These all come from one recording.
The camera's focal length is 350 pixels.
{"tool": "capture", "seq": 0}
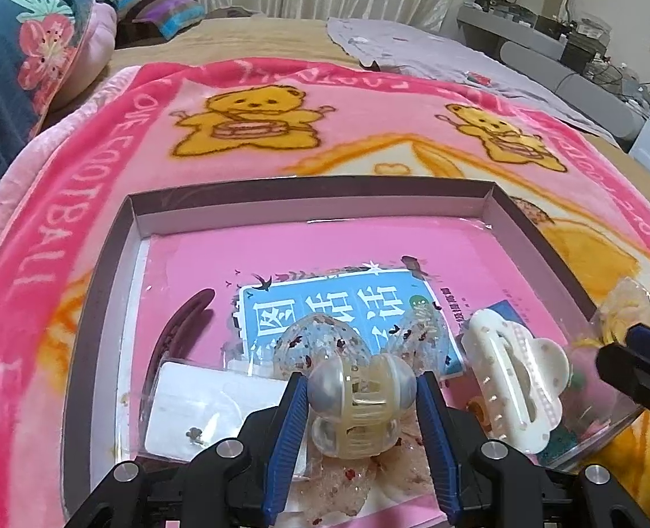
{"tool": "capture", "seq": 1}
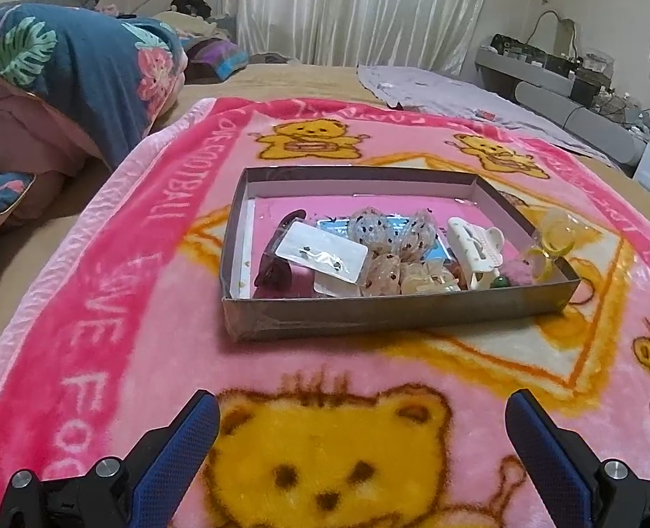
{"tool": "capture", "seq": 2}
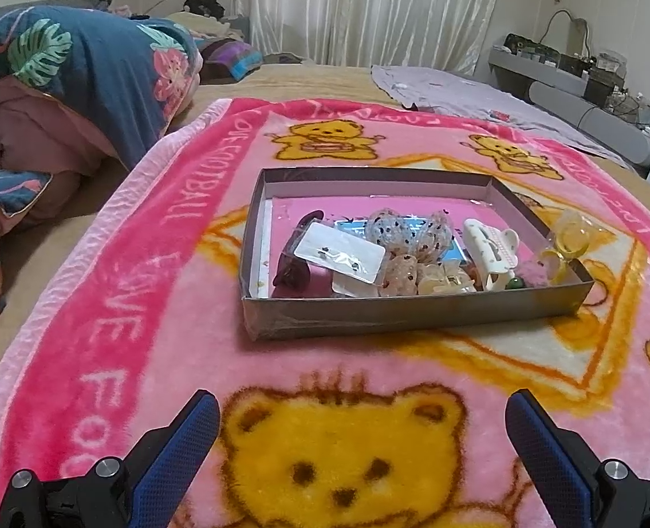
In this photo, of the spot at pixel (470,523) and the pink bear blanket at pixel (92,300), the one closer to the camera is the spot at pixel (470,523).
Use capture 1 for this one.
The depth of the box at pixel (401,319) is 0.24 metres.
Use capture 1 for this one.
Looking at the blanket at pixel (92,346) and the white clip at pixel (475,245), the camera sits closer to the blanket.
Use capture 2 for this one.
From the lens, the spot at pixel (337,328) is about 0.24 metres away.
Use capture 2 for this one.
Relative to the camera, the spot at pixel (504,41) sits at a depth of 2.35 metres.
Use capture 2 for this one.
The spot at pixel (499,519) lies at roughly 0.14 metres from the camera.
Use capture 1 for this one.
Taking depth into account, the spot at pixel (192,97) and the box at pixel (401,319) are 0.99 metres apart.
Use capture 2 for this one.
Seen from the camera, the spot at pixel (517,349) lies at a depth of 0.24 metres.
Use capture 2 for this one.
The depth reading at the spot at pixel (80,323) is 0.25 metres.
